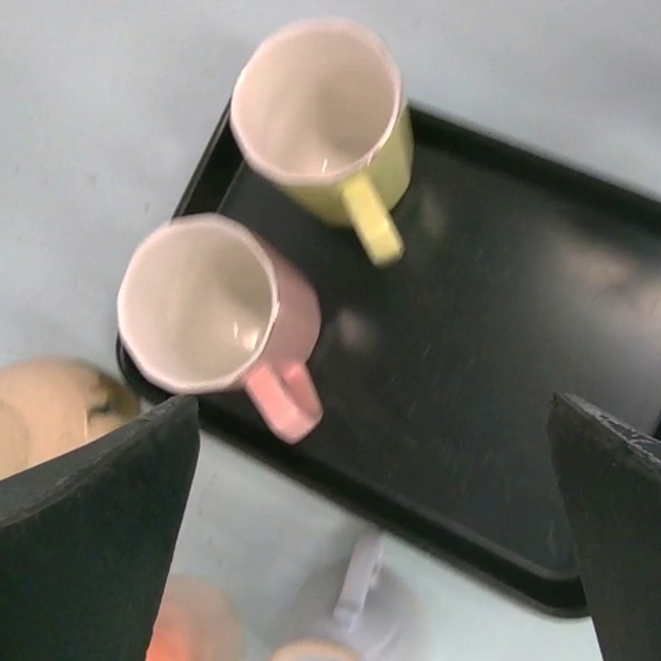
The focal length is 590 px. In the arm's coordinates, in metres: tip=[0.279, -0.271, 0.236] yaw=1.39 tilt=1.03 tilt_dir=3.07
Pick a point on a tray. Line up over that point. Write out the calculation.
Tray: pixel (566, 288)
Where the gripper would land: (442, 413)
Offset right in the image ≈ 0.078 m
Offset up in the image ≈ 0.074 m
Image right, in the arm's axes = (cos(yaw), sin(yaw)) = (cos(1.39), sin(1.39)) = (0.180, 0.984)
Image up, in the arm's axes = (-sin(yaw), cos(yaw)) = (-0.984, 0.180)
Move = offset right × image right + offset up × image up = 0.078 × (0.180, 0.984) + 0.074 × (-0.984, 0.180) = (-0.059, 0.090) m
New position = tip + move = (0.279, -0.271) + (-0.059, 0.090) = (0.220, -0.181) m
Length of the move = √((-0.059)² + 0.090²) = 0.108 m
Lined up to begin with (within 0.02 m)? 0.108 ≥ 0.02, so no
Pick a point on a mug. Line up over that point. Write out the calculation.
Mug: pixel (218, 302)
Where the gripper would land: (442, 413)
Offset right in the image ≈ -0.114 m
Offset up in the image ≈ 0.061 m
Image right, in the arm's axes = (cos(yaw), sin(yaw)) = (cos(1.39), sin(1.39)) = (0.180, 0.984)
Image up, in the arm's axes = (-sin(yaw), cos(yaw)) = (-0.984, 0.180)
Move = offset right × image right + offset up × image up = -0.114 × (0.180, 0.984) + 0.061 × (-0.984, 0.180) = (-0.081, -0.101) m
New position = tip + move = (0.279, -0.271) + (-0.081, -0.101) = (0.198, -0.372) m
Length of the move = √((-0.081)² + (-0.101)²) = 0.129 m
Lined up to begin with (within 0.02 m)? 0.129 ≥ 0.02, so no
